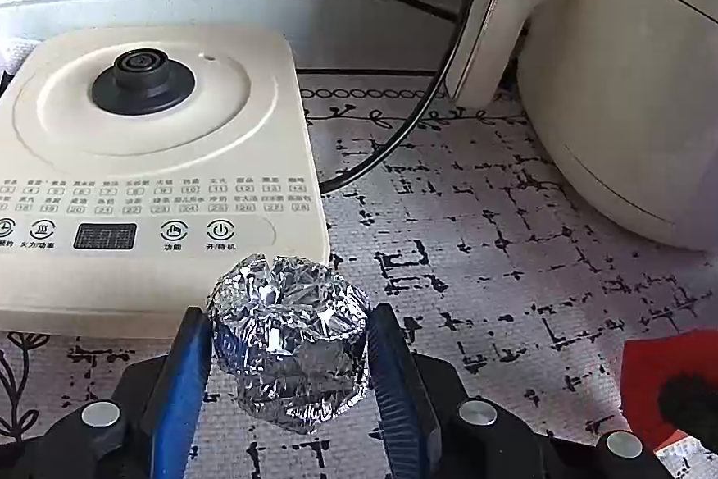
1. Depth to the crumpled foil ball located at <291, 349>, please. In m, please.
approx. 0.105 meters
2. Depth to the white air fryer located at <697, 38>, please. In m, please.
approx. 0.167 meters
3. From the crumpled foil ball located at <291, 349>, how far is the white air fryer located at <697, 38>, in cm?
approx. 22.5 centimeters
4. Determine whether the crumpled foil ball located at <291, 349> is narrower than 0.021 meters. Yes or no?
no
